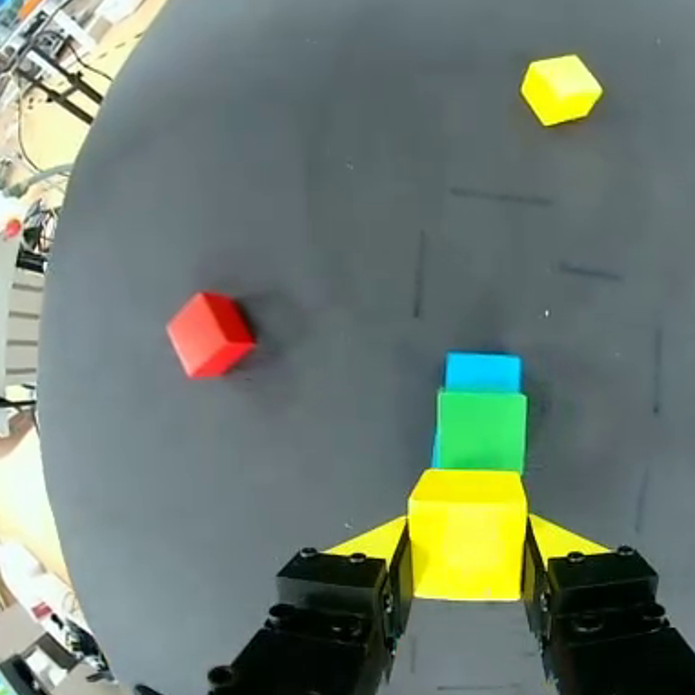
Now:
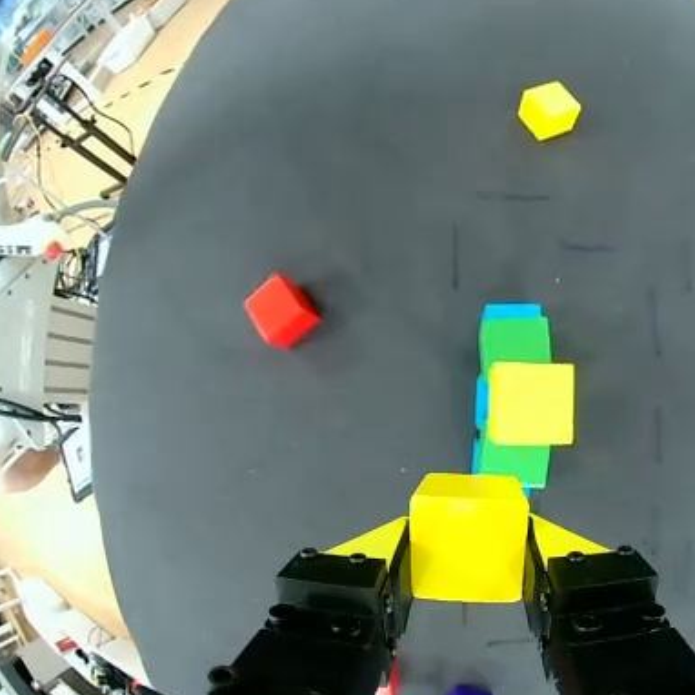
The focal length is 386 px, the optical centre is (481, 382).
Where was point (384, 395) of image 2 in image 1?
[329, 437]
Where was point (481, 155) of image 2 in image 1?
[469, 139]
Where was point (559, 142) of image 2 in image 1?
[569, 130]
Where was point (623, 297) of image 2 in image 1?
[626, 335]
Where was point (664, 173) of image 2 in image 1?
[693, 182]
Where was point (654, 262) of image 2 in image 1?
[668, 293]
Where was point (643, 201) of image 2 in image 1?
[664, 213]
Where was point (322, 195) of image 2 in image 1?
[272, 182]
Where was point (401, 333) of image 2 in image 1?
[350, 365]
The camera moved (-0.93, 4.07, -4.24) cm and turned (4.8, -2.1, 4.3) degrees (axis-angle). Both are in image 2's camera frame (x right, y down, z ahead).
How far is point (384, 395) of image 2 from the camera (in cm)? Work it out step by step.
Same point in image 1: (329, 437)
Lens distortion: too large to triangulate
Depth ≈ 22.4 cm
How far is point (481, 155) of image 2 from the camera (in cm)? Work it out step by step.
Same point in image 1: (469, 139)
Lens distortion: too large to triangulate
Depth ≈ 23.6 cm
